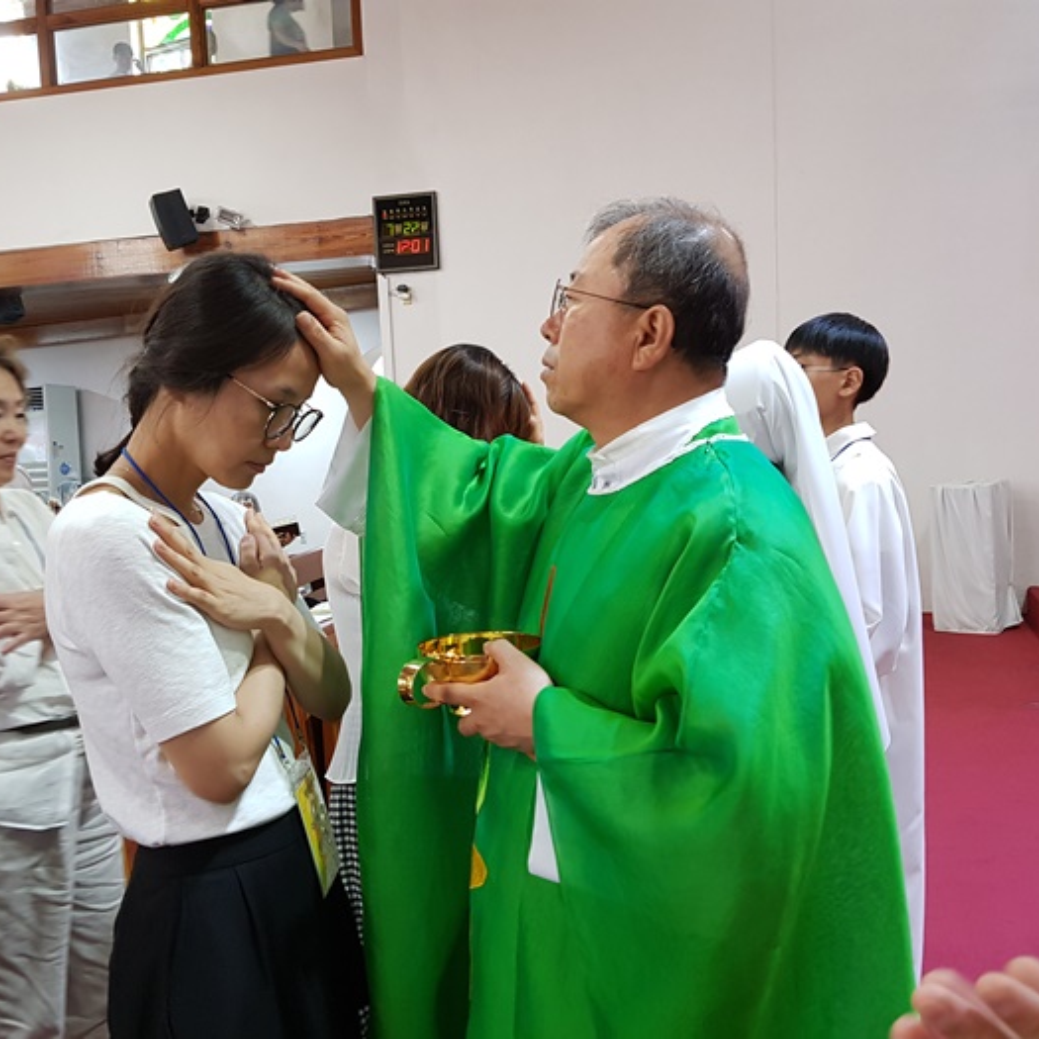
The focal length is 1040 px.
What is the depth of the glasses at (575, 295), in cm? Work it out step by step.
Endpoints: (549, 312), (654, 306)
Real span ≈ 11.9 cm
Apparent span = √((654 - 549)² + (312 - 306)²) = 105 px
Depth = focal length × real span / apparent span = 1040 × 11.9 / 105 = 117.9 cm
